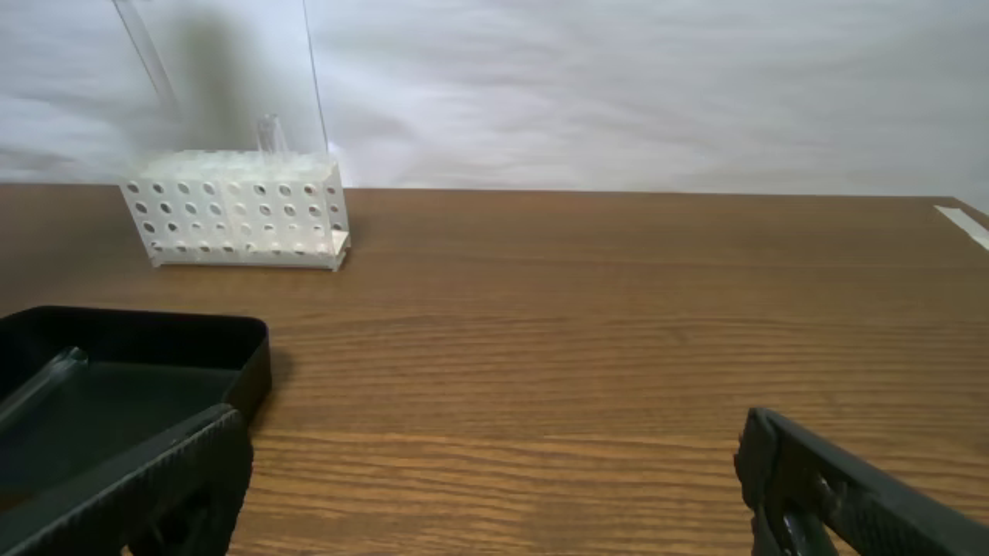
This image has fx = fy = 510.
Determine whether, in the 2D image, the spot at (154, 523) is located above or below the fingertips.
In the 2D image, the spot at (154, 523) is below the fingertips.
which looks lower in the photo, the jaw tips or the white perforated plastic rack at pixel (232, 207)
In the photo, the jaw tips appear lower than the white perforated plastic rack at pixel (232, 207).
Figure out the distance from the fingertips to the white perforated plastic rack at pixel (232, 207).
The fingertips are 42.7 cm from the white perforated plastic rack.
